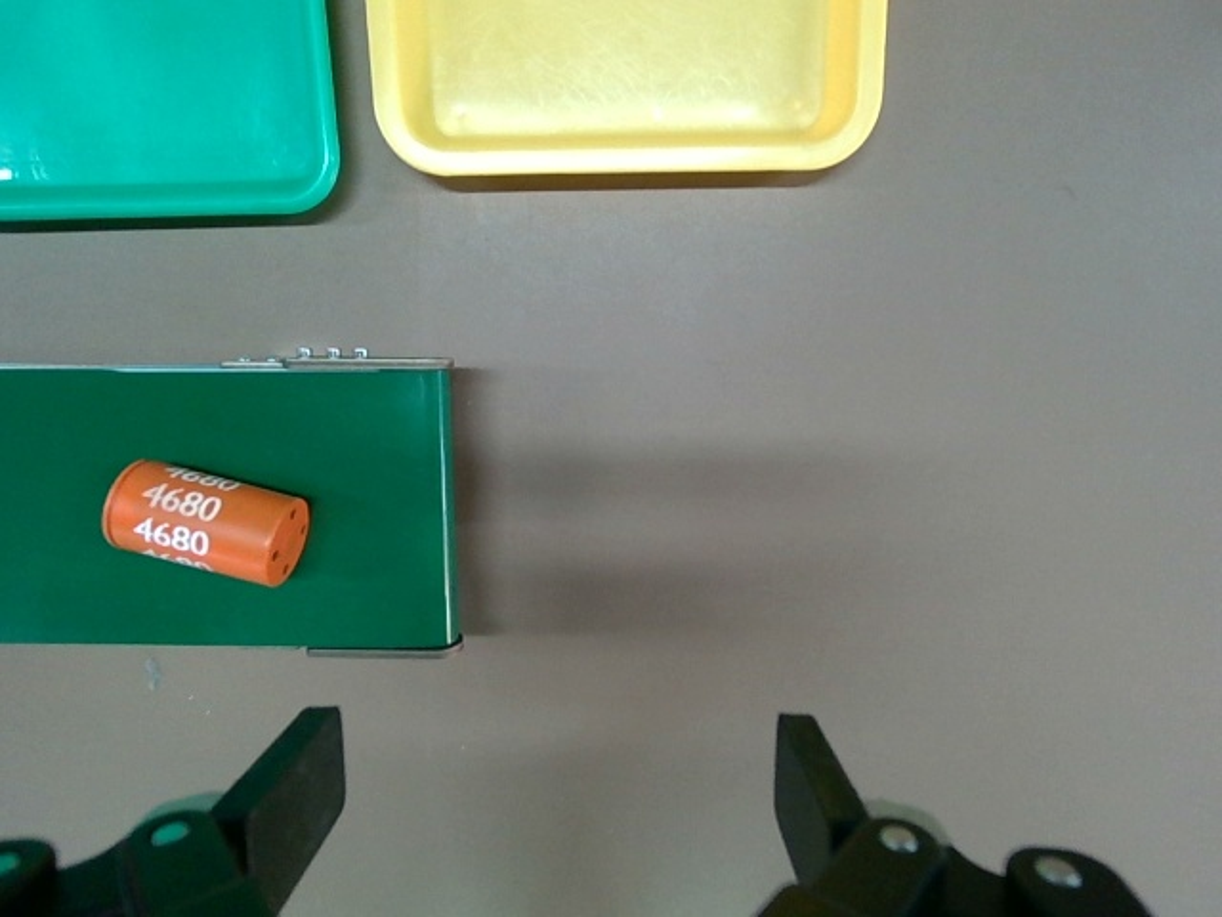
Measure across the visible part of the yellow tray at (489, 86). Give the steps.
True size ≈ 26.4 cm
Edges: (373, 87), (881, 87)
Apparent size = 881 − 373 = 508 px
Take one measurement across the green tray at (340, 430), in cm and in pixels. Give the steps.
True size ≈ 15.1 cm
Edges: (230, 365), (230, 644)
Apparent size = 644 − 365 = 279 px
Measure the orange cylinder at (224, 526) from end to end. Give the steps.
True size ≈ 9.7 cm
Edges: (107, 495), (302, 547)
Apparent size = √((302 − 107)² + (547 − 495)²) = 202 px
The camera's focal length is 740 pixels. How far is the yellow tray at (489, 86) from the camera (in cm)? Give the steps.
Depth = focal length × true size ÷ apparent size = 740 × 26.4 ÷ 508 = 38.5 cm
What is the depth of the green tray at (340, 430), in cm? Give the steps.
Depth = focal length × true size ÷ apparent size = 740 × 15.1 ÷ 279 = 40.1 cm
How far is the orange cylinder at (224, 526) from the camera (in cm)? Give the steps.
Depth = focal length × true size ÷ apparent size = 740 × 9.7 ÷ 202 = 35.5 cm
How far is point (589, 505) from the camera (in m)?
0.45
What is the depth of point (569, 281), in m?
0.43
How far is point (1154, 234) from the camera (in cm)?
41.9
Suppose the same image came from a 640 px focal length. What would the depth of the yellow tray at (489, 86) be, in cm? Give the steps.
Depth = focal length × true size ÷ apparent size = 640 × 26.4 ÷ 508 = 33.3 cm
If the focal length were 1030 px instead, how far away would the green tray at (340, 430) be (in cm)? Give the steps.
Depth = focal length × true size ÷ apparent size = 1030 × 15.1 ÷ 279 = 55.7 cm
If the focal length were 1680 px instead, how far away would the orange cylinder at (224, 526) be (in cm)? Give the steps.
Depth = focal length × true size ÷ apparent size = 1680 × 9.7 ÷ 202 = 80.7 cm
